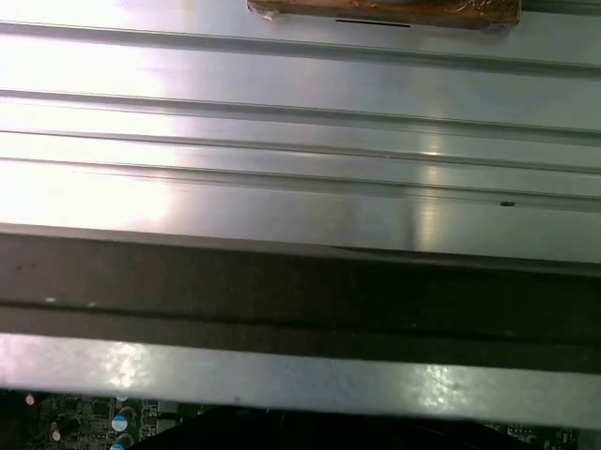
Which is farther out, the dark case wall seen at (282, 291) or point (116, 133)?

point (116, 133)

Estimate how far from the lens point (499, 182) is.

22.9 cm

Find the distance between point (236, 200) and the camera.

22.9 cm

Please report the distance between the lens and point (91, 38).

21.8 cm

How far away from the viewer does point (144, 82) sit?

21.8 cm

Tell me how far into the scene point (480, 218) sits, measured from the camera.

23.5 cm

